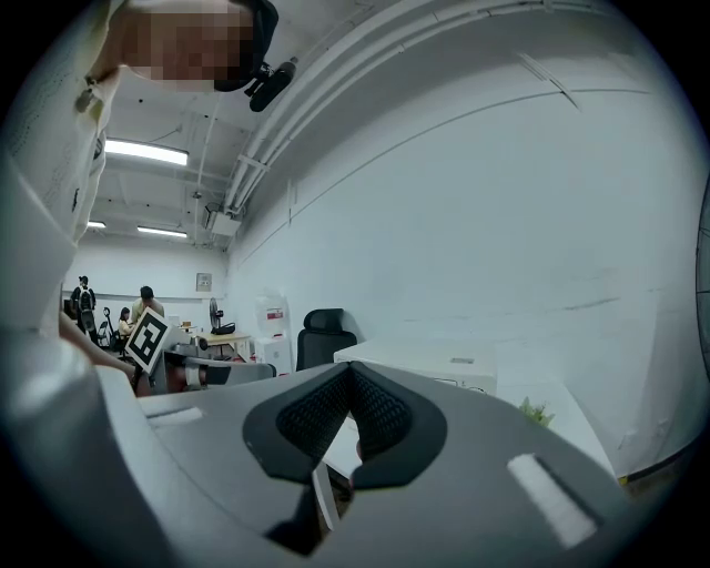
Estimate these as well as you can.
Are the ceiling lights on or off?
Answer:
They are on.
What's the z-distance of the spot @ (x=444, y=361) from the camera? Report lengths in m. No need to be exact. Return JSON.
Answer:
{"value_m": 0.3}
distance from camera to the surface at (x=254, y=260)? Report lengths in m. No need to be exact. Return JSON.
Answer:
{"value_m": 2.6}
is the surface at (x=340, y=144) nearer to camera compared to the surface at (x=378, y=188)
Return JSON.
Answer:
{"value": false}
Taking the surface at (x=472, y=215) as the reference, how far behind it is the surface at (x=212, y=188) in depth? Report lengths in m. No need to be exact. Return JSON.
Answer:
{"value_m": 1.7}
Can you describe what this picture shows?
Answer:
A fisheye view from a gripper shows a white-walled room with furniture and equipment, a person close by on the left, and other people in the background.
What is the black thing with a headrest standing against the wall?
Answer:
It is an office chair.
